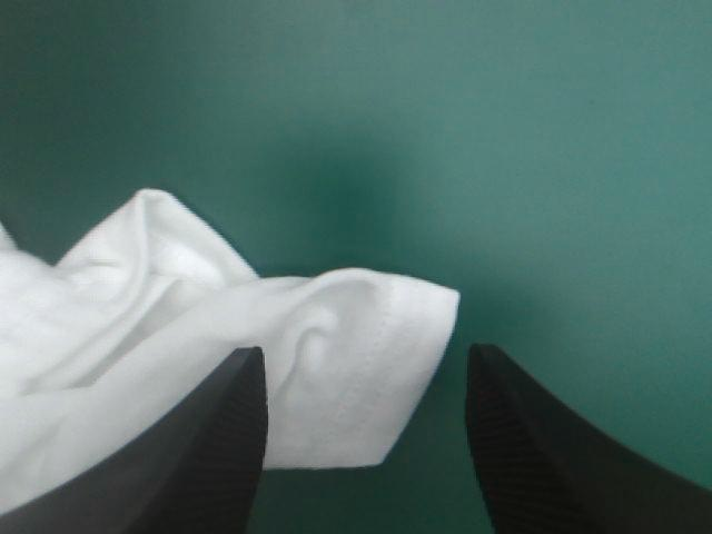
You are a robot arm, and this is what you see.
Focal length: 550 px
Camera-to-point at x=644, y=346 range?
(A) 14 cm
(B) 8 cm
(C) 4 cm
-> (A) 14 cm
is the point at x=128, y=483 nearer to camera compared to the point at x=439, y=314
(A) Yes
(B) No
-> (A) Yes
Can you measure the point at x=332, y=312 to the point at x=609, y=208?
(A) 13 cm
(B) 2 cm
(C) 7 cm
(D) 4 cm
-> (C) 7 cm
